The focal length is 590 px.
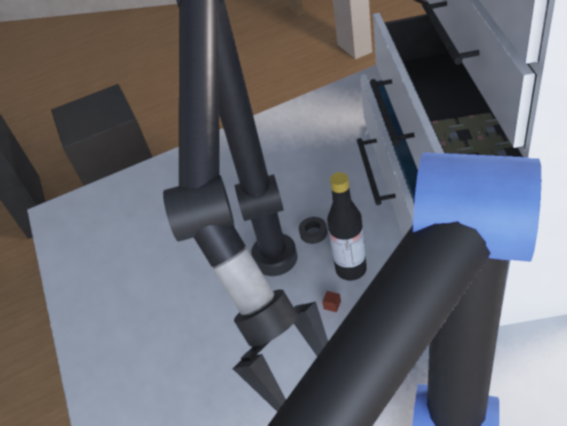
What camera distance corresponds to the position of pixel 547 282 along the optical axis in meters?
0.898

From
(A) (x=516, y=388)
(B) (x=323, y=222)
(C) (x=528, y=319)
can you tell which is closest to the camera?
(A) (x=516, y=388)

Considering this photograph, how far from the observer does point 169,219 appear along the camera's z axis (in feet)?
2.274

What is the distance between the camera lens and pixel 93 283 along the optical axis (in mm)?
1188

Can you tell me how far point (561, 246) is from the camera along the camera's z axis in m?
0.839

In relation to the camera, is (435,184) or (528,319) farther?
(528,319)

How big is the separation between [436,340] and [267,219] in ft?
1.523

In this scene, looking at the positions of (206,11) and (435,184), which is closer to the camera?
(435,184)

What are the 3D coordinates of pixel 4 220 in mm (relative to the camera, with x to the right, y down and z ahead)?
(-1199, 32, 2520)

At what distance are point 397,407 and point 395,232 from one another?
0.363 meters

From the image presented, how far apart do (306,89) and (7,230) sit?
1.488 m

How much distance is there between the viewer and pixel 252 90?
2904mm

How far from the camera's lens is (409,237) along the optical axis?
0.520 m

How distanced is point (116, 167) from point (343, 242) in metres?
1.346

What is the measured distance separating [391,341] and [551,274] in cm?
51.2

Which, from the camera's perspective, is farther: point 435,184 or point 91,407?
point 91,407

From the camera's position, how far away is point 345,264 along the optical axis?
1052 mm

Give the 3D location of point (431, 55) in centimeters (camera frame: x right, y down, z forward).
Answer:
(27.8, -29.6, 110.2)

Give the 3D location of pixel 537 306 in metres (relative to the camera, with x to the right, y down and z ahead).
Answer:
(0.408, 0.150, 0.942)

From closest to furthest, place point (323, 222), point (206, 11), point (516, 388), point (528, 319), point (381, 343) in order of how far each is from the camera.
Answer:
1. point (381, 343)
2. point (206, 11)
3. point (516, 388)
4. point (528, 319)
5. point (323, 222)

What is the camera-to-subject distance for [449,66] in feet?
3.508

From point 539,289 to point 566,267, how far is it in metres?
0.056

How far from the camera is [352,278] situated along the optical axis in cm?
108.0
